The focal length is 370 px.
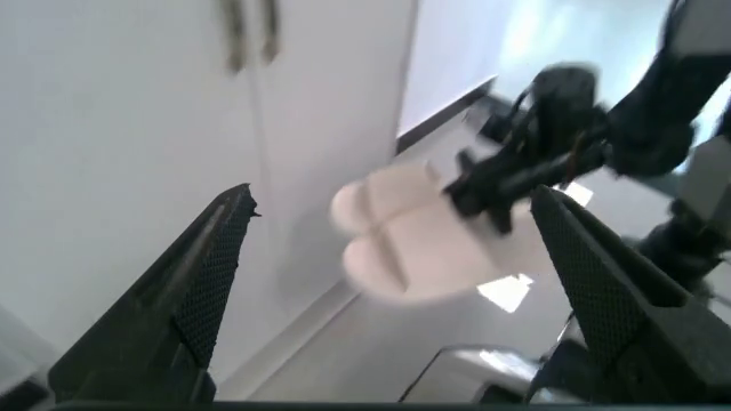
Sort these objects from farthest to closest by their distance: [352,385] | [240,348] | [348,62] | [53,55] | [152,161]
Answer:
[352,385] → [240,348] → [348,62] → [152,161] → [53,55]

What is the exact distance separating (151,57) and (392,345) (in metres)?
0.747

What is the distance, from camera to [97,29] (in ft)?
0.727

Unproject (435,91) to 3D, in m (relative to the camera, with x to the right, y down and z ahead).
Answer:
(0.286, -0.470, 1.462)

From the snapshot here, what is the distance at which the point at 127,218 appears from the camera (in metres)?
0.303

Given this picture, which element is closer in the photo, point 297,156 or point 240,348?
point 297,156

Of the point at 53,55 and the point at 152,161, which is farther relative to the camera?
the point at 152,161

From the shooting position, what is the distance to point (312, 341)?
828 mm

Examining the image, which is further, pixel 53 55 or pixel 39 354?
pixel 39 354

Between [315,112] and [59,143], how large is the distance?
240mm

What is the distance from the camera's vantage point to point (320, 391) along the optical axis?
2.498ft

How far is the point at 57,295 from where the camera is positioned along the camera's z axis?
0.950 feet

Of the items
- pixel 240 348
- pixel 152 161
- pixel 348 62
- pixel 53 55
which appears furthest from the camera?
pixel 240 348

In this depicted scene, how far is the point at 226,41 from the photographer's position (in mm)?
292

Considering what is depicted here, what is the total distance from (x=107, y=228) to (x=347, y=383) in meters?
0.618

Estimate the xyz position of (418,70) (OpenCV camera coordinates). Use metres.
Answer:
(0.187, -0.475, 1.249)

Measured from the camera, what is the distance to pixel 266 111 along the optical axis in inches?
14.22

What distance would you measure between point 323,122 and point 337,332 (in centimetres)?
55.8

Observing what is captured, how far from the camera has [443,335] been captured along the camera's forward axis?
870 millimetres

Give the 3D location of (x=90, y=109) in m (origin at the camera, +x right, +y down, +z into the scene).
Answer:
(-0.177, -0.067, 0.241)

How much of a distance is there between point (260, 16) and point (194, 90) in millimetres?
83

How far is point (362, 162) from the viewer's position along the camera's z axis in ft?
1.846

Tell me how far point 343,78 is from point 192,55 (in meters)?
0.185
